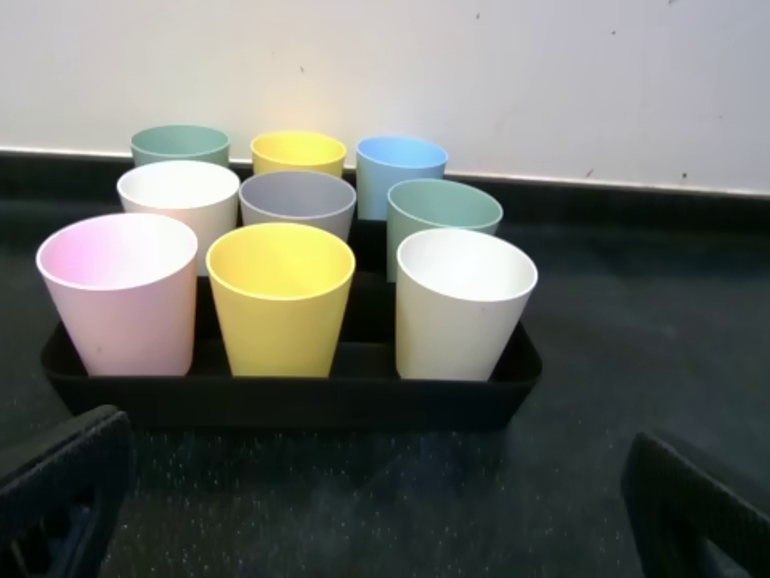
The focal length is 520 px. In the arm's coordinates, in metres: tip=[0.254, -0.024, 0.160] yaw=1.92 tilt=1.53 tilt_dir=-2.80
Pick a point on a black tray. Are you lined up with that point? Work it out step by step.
Black tray: at (284, 395)
Going straight down, the gripper lands: below the image
Gap right in the image ~ -0.035 m
Gap up in the image ~ 0.149 m
Image right, in the arm's axes = (cos(yaw), sin(yaw)) = (cos(1.92), sin(1.92)) = (-0.342, 0.940)
Image up, in the arm's axes = (-sin(yaw), cos(yaw)) = (-0.940, -0.342)
Move = gap right * image right + gap up * image up = -0.035 * (-0.342, 0.940) + 0.149 * (-0.940, -0.342) = (-0.128, -0.084) m
Goal = tip + move = (0.254, -0.024) + (-0.128, -0.084) = (0.126, -0.108) m
Length of the move = sqrt((-0.128)**2 + (-0.084)**2) = 0.153 m
Lined up (within 0.02 m)? 0.153 >= 0.02, so no
